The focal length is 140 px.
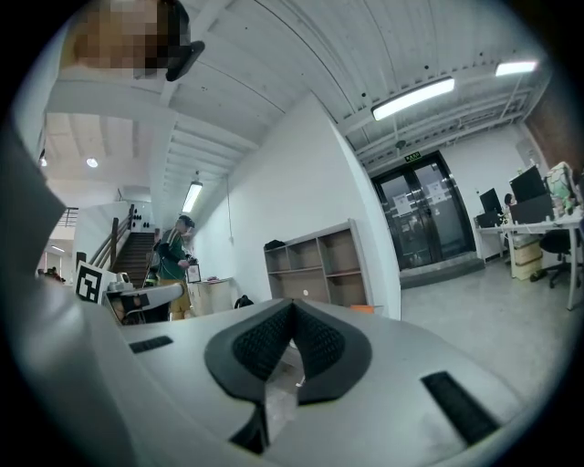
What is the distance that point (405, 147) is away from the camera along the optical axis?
2210 mm

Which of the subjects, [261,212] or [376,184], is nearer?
[261,212]

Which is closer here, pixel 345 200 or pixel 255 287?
pixel 345 200

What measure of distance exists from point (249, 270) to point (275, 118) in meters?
2.057

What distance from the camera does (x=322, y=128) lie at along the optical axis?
1.089m

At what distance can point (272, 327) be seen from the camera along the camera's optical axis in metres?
0.078

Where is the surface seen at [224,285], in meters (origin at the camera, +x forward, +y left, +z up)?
(1.720, 0.964, -0.802)

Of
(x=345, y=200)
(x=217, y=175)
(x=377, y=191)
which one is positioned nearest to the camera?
(x=345, y=200)

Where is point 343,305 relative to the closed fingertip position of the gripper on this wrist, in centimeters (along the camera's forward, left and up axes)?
(81.5, -39.0, -52.4)

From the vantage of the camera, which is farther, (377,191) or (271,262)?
(377,191)

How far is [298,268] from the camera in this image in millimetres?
1134

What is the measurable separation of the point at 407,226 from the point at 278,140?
3.248 meters

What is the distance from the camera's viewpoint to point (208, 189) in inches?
105.18

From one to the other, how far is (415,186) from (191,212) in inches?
234.02

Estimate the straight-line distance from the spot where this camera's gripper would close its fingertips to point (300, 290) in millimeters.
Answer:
1202

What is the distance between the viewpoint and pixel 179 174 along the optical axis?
6.428ft

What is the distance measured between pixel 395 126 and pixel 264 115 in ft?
6.293

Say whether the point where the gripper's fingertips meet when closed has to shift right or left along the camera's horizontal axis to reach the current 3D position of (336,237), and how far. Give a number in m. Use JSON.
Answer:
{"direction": "right", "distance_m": 0.334}

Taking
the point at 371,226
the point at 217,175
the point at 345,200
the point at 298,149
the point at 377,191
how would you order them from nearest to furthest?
1. the point at 371,226
2. the point at 345,200
3. the point at 298,149
4. the point at 217,175
5. the point at 377,191

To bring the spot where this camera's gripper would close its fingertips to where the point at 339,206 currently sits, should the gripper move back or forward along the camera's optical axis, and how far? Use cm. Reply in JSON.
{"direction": "forward", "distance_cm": 88.3}

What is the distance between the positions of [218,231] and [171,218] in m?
2.355

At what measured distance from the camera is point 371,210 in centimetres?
107.3

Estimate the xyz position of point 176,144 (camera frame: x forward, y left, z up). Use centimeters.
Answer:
(139.4, 163.5, 118.8)

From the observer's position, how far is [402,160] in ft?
8.223

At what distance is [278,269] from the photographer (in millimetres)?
1364

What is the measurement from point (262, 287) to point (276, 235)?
26.91 inches

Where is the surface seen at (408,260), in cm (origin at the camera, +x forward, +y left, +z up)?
(260.3, -270.0, -74.0)
